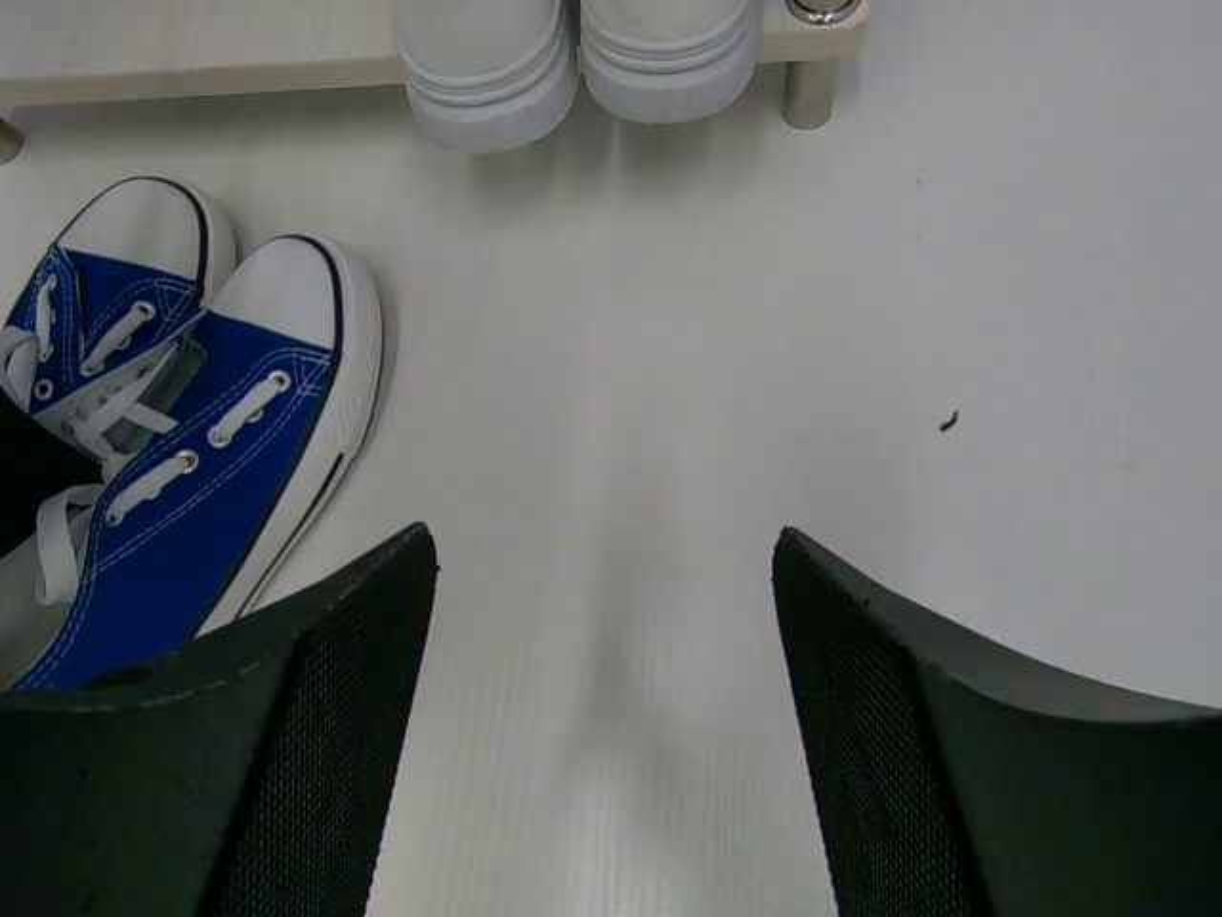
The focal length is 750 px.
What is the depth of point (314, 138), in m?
0.405
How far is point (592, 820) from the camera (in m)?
0.281
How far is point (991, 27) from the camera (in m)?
0.370
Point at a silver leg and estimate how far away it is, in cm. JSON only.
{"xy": [812, 81], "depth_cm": 33.5}
